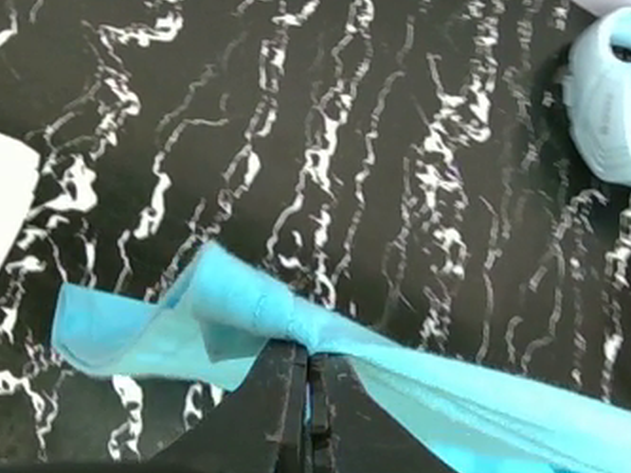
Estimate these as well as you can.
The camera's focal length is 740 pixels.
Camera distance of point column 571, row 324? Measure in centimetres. 65.8 cm
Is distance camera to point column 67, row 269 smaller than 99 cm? yes
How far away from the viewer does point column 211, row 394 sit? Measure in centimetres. 51.2 cm
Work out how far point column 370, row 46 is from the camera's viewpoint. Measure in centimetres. 64.7 cm
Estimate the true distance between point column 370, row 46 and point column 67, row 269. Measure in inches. 12.7 in
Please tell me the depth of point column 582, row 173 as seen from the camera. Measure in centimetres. 71.4 cm
